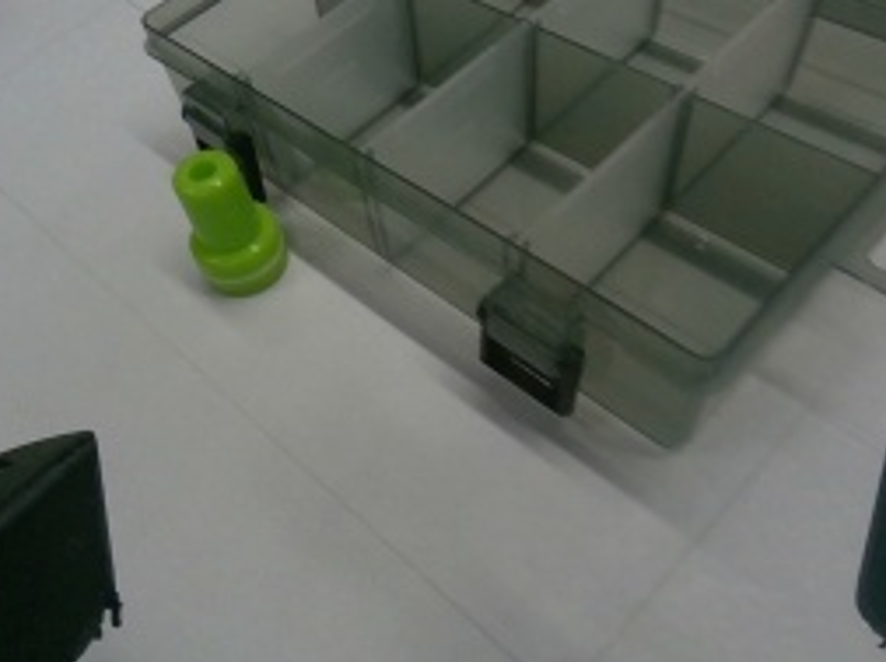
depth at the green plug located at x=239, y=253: 8 in
